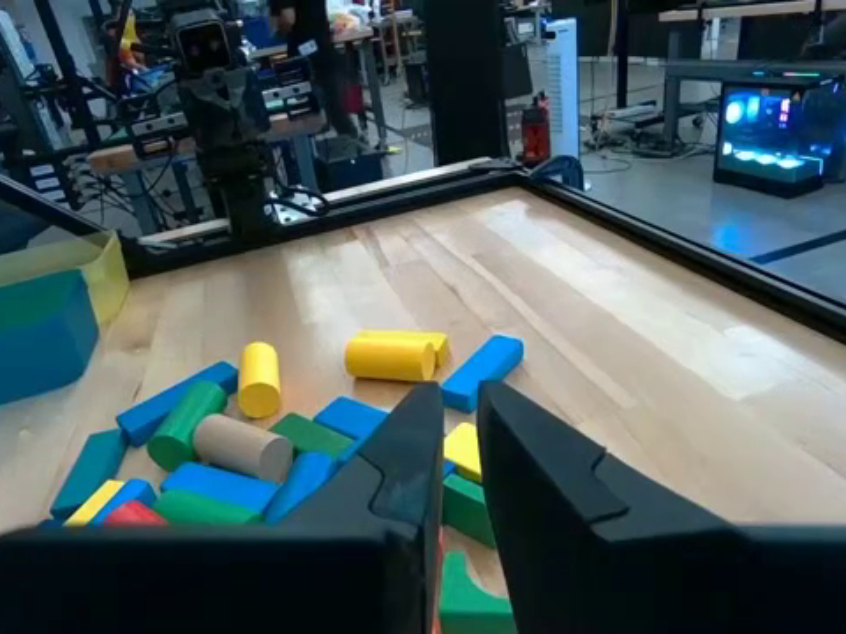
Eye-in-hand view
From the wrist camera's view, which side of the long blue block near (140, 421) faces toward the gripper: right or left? right
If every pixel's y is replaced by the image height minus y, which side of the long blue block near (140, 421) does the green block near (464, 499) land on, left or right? right
